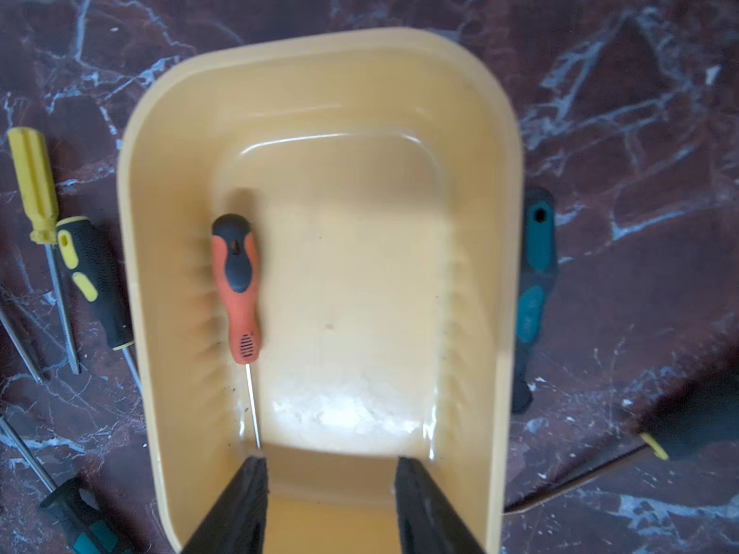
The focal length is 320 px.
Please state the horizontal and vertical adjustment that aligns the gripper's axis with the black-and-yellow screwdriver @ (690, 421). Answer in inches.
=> 7.3 in right, 1.7 in down.
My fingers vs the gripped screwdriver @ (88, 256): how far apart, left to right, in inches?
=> 6.0 in left.
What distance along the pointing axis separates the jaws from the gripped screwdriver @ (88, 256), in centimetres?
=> About 12.5 cm.
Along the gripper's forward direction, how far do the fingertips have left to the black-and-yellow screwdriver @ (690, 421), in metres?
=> About 0.059 m.
